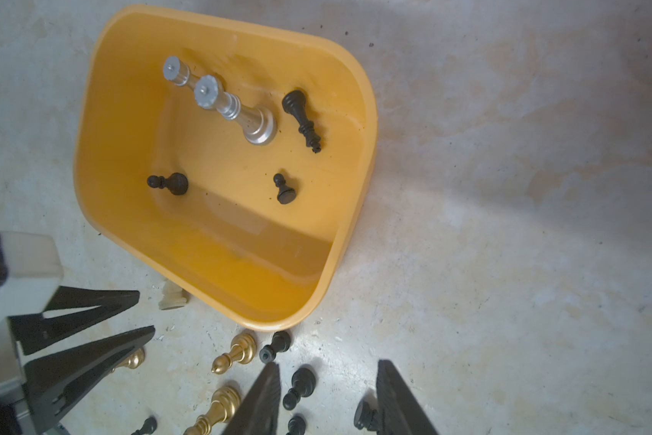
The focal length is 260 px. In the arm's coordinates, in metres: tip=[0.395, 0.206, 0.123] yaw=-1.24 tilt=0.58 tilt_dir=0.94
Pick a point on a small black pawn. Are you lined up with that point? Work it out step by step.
Small black pawn: at (304, 380)
Where the gripper would land: (381, 287)
Offset right in the picture ≈ -0.060 m
Offset up in the picture ≈ -0.074 m
Picture right, in the arm's axes = (cos(yaw), sin(yaw)) = (cos(-1.24), sin(-1.24)) = (0.325, -0.946)
Picture up, in the arm's axes = (-sin(yaw), cos(yaw)) = (0.946, 0.325)
Move = offset right · picture right + offset up · picture up = -0.060 · (0.325, -0.946) + (-0.074) · (0.946, 0.325) = (-0.090, 0.033) m
New position = tip + move = (0.395, 0.206) + (-0.090, 0.033) = (0.305, 0.239) m
Distance to move = √((-0.090)² + 0.033²) = 0.096 m
Lined up (within 0.02 m)? 0.096 ≥ 0.02, so no
